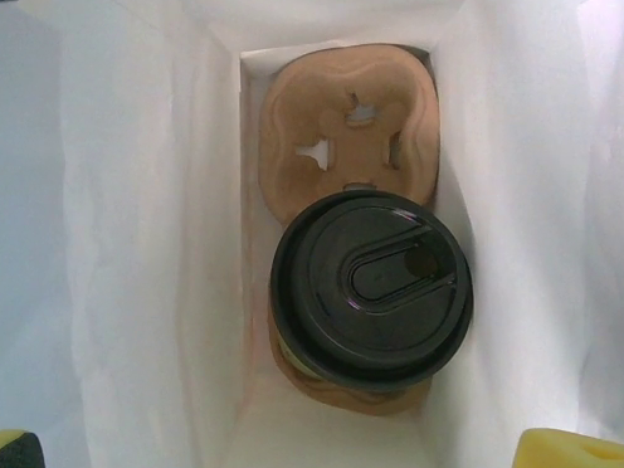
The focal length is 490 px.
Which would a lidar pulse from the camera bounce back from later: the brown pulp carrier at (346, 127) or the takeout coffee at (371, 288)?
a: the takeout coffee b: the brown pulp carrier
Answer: b
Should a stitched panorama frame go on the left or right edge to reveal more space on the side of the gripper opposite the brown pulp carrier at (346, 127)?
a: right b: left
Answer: b
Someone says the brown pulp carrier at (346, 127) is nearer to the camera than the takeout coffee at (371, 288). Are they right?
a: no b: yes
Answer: a
